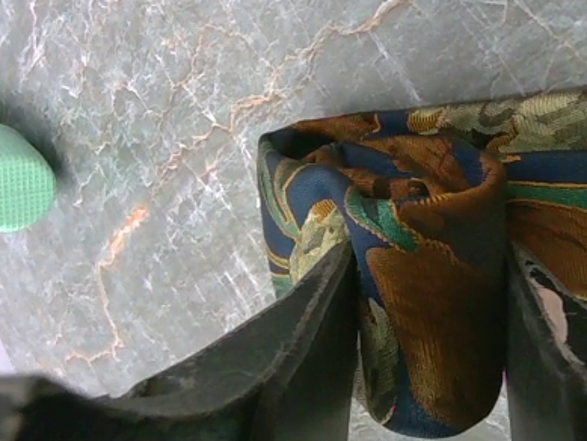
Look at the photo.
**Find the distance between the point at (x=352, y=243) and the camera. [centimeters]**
It's about 13.1 cm away.

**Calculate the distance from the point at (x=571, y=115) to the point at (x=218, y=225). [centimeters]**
Close to 15.4 cm.

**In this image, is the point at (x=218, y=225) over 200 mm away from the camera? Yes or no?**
yes

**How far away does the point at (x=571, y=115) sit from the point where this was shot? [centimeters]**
About 12.2 cm.

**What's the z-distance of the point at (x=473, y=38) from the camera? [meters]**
It's roughly 0.140 m from the lens.

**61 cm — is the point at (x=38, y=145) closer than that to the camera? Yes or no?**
yes

